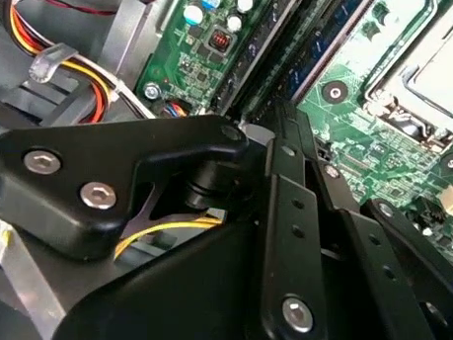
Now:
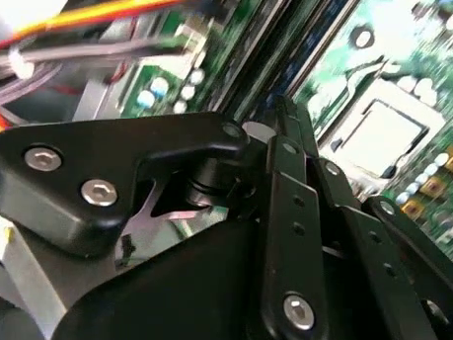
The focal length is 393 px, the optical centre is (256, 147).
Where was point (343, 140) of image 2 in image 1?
[418, 70]
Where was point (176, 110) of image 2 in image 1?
[229, 25]
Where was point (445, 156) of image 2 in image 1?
out of view
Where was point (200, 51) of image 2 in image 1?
out of view
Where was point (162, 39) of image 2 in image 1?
out of view
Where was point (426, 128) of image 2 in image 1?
out of view
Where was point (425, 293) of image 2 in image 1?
on the gripper
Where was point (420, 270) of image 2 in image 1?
on the gripper
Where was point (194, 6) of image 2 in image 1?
out of view
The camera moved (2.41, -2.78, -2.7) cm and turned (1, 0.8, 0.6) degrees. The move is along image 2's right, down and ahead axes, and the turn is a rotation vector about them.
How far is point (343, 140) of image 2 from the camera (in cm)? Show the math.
Same point in image 1: (418, 70)
Lens distortion: small
Without the rotation = (418, 70) rotated by (-1, -0.8, -0.6) degrees = (410, 76)
Disparity in x = 410 - 343 = 67 px
Pixels from centre = 410 - 256 = 154 px
Depth = (focal length * move right - pixels from centre * move ahead) / disparity = (393 * 2.41 - 154 * (-2.7)) / 67 = (947.13 - (-415.8)) / 67 = 1362.93 / 67 = 20.3 cm
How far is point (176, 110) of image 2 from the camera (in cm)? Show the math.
Same point in image 1: (229, 25)
Lens distortion: small
Without the rotation = (229, 25) rotated by (-1, -0.8, -0.6) degrees = (222, 33)
Disparity in y = 33 - 110 = -77 px
Pixels from centre = 33 - 147 = -114 px
Depth = (focal length * move down - pixels from centre * move ahead) / disparity = (393 * (-2.78) - (-114) * (-2.7)) / (-77) = (-1092.54 - 307.8) / (-77) = -1400.34 / (-77) = 18.2 cm
